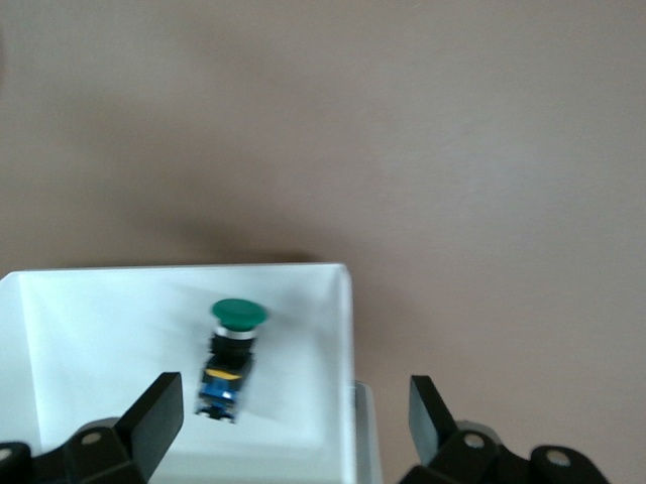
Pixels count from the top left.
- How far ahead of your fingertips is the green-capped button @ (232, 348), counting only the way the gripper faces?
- 0.11 m.
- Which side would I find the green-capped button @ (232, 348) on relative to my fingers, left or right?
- Left.
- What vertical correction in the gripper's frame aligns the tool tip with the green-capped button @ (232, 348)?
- Down by 0.03 m.
